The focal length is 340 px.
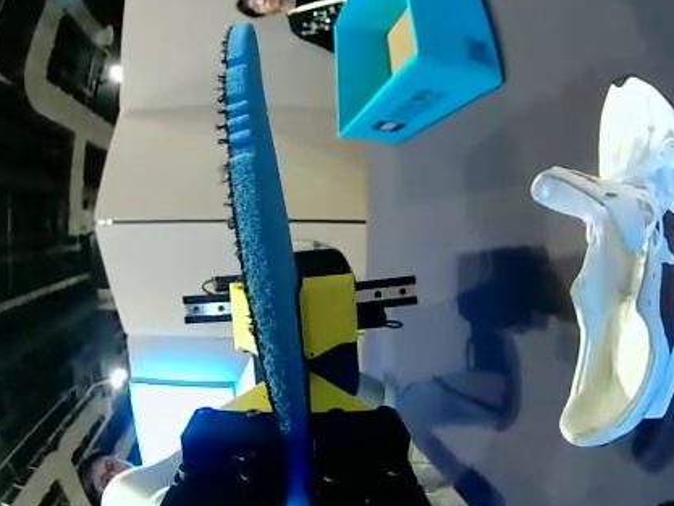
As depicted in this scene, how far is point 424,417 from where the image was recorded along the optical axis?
0.61 meters

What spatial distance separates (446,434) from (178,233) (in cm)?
144.5

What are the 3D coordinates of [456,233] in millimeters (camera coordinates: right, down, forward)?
(198, -31, 539)

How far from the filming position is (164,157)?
1.55 meters

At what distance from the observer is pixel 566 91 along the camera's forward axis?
0.29 m

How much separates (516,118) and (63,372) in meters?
5.37

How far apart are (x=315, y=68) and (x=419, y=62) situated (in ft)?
5.18

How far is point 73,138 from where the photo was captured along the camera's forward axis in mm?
3526

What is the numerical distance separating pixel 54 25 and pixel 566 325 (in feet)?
17.58

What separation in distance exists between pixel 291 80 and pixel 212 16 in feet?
1.97

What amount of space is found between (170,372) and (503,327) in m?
1.94

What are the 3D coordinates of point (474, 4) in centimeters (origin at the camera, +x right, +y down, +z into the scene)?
(21.6, -36.1, 37.3)

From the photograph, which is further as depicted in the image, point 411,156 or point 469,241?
point 411,156

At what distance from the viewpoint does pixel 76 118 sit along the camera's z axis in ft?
11.52

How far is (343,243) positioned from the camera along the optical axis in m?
1.73

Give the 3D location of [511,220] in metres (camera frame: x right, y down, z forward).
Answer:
(0.234, -0.042, 0.411)

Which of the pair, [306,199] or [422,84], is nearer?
[422,84]

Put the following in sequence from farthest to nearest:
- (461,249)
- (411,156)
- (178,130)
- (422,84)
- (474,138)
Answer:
(178,130), (411,156), (461,249), (474,138), (422,84)

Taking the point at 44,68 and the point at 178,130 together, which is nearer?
the point at 178,130

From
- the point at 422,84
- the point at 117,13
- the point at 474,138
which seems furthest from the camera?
the point at 117,13

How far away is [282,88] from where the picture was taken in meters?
1.72

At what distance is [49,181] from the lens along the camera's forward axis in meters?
3.18

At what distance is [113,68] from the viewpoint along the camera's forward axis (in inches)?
152.83
